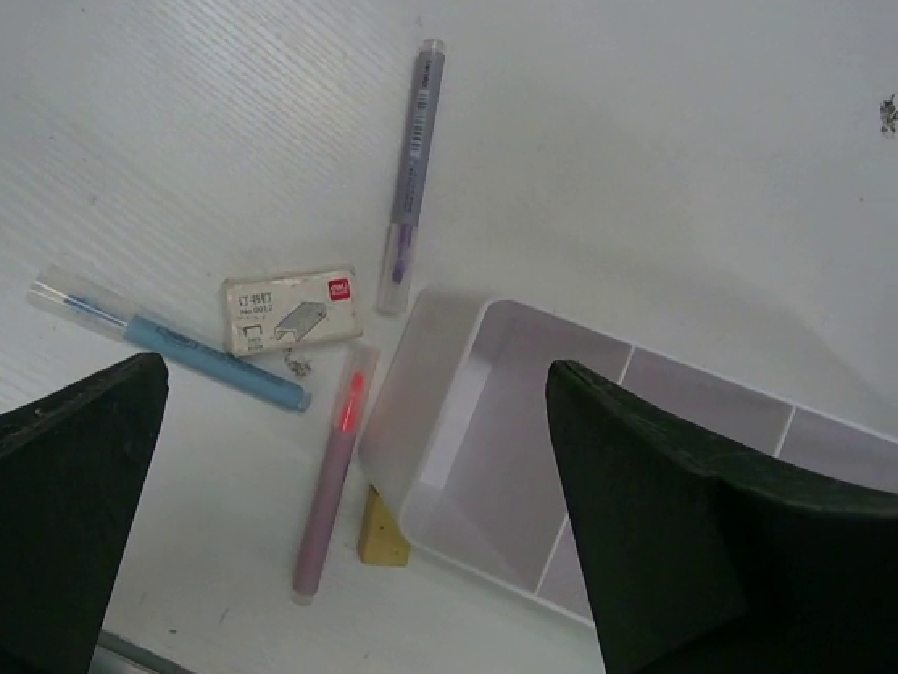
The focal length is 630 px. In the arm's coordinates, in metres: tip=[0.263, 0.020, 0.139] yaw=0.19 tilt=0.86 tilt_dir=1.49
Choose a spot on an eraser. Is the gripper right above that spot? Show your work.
Eraser: at (287, 310)
Spot straight below the gripper: (282, 322)
Error right in the picture ≈ 0.002 m
Error up in the picture ≈ 0.005 m
Picture right, in the arm's axes = (cos(yaw), sin(yaw)) = (cos(0.19), sin(0.19)) = (0.982, 0.189)
Picture up, in the arm's axes = (-sin(yaw), cos(yaw)) = (-0.189, 0.982)
Move = error right * picture right + error up * picture up = 0.002 * (0.982, 0.189) + 0.005 * (-0.189, 0.982) = (0.001, 0.005) m
Target = tip + move = (0.263, 0.020) + (0.001, 0.005) = (0.264, 0.025) m
Length of the move = sqrt(0.001^2 + 0.005^2) = 0.005 m
Lined up (within 0.02 m)? 0.005 < 0.02, so yes
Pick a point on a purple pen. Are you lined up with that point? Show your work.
Purple pen: at (394, 287)
Spot straight below the gripper: (282, 322)
Error right in the picture ≈ 0.051 m
Error up in the picture ≈ 0.013 m
Picture right, in the arm's axes = (cos(yaw), sin(yaw)) = (cos(0.19), sin(0.19)) = (0.982, 0.189)
Picture up, in the arm's axes = (-sin(yaw), cos(yaw)) = (-0.189, 0.982)
Move = error right * picture right + error up * picture up = 0.051 * (0.982, 0.189) + 0.013 * (-0.189, 0.982) = (0.048, 0.022) m
Target = tip + move = (0.263, 0.020) + (0.048, 0.022) = (0.311, 0.042) m
Length of the move = sqrt(0.048^2 + 0.022^2) = 0.053 m
Lined up (within 0.02 m)? 0.053 >= 0.02, so no
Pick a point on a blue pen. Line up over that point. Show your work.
Blue pen: at (57, 291)
Spot straight below the gripper: (282, 322)
Error right in the picture ≈ -0.086 m
Error up in the picture ≈ 0.013 m
Picture right, in the arm's axes = (cos(yaw), sin(yaw)) = (cos(0.19), sin(0.19)) = (0.982, 0.189)
Picture up, in the arm's axes = (-sin(yaw), cos(yaw)) = (-0.189, 0.982)
Move = error right * picture right + error up * picture up = -0.086 * (0.982, 0.189) + 0.013 * (-0.189, 0.982) = (-0.087, -0.003) m
Target = tip + move = (0.263, 0.020) + (-0.087, -0.003) = (0.176, 0.017) m
Length of the move = sqrt((-0.087)^2 + (-0.003)^2) = 0.087 m
Lined up to begin with (within 0.02 m)? 0.087 >= 0.02, so no
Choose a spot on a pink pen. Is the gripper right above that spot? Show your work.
Pink pen: at (355, 384)
Spot straight below the gripper: (282, 322)
Error right in the picture ≈ 0.034 m
Error up in the picture ≈ -0.030 m
Picture right, in the arm's axes = (cos(yaw), sin(yaw)) = (cos(0.19), sin(0.19)) = (0.982, 0.189)
Picture up, in the arm's axes = (-sin(yaw), cos(yaw)) = (-0.189, 0.982)
Move = error right * picture right + error up * picture up = 0.034 * (0.982, 0.189) + (-0.030) * (-0.189, 0.982) = (0.039, -0.023) m
Target = tip + move = (0.263, 0.020) + (0.039, -0.023) = (0.302, -0.003) m
Length of the move = sqrt(0.039^2 + (-0.023)^2) = 0.045 m
Lined up (within 0.02 m)? 0.045 >= 0.02, so no
